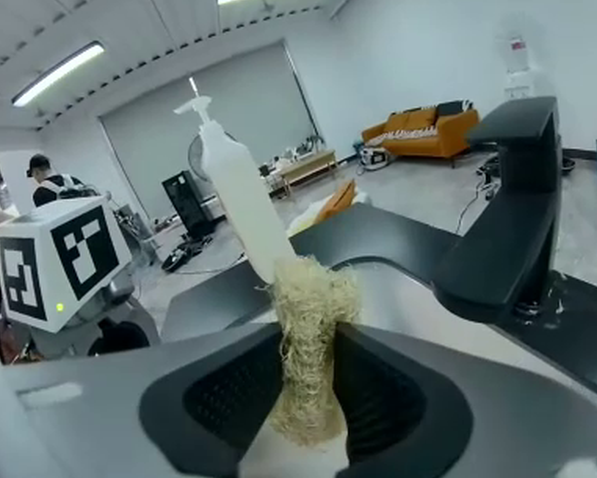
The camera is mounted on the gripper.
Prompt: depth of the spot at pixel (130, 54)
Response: About 91.2 in

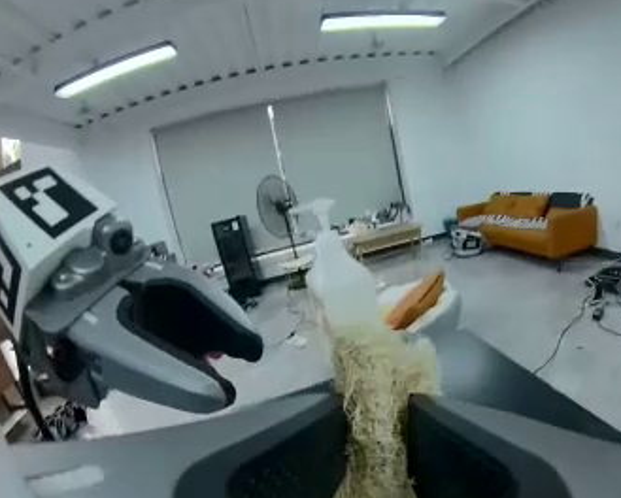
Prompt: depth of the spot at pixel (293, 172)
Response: About 160.7 in

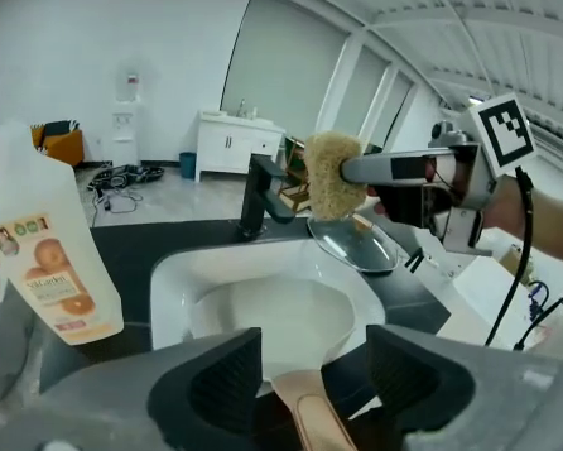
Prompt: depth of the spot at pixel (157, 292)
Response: About 11.9 in

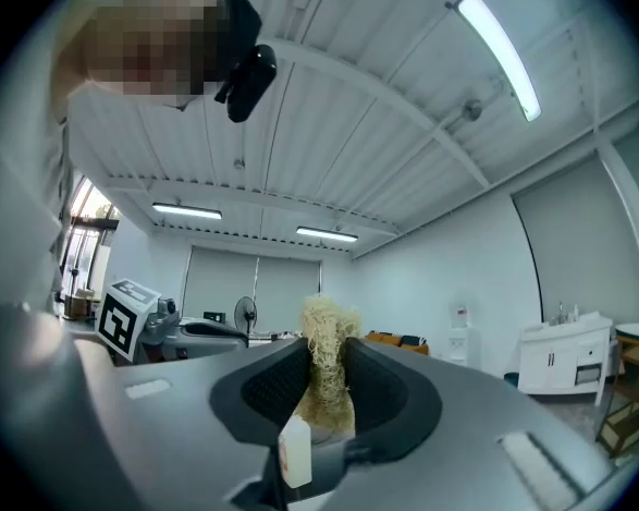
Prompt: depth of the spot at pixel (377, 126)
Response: About 51.3 in

